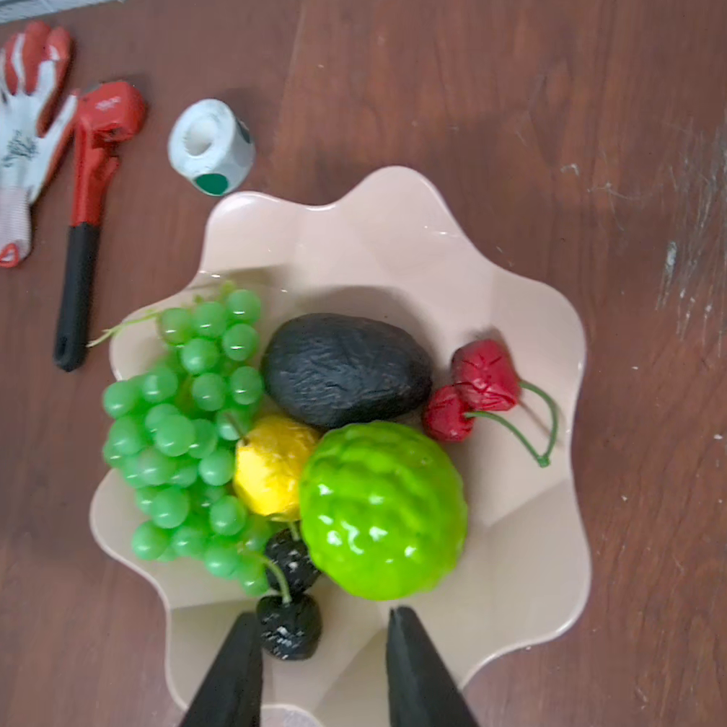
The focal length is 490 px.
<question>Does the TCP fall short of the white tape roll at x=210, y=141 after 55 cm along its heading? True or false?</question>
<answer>False</answer>
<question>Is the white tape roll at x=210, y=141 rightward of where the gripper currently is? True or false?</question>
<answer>False</answer>
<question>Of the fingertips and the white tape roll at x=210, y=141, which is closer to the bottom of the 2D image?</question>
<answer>The fingertips</answer>
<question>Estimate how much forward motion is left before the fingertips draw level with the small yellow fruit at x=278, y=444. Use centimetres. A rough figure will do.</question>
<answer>Approximately 14 cm</answer>
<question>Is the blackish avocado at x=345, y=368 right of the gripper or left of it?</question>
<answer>Right</answer>
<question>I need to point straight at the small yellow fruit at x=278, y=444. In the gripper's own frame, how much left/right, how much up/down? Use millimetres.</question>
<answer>Left by 22 mm; down by 57 mm</answer>
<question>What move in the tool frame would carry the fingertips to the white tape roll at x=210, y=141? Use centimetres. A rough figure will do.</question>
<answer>Left by 8 cm; up by 6 cm; forward by 30 cm</answer>
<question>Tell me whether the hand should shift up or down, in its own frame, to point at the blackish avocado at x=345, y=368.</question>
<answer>Down</answer>
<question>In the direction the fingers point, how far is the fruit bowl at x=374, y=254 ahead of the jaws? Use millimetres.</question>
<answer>Approximately 196 mm</answer>
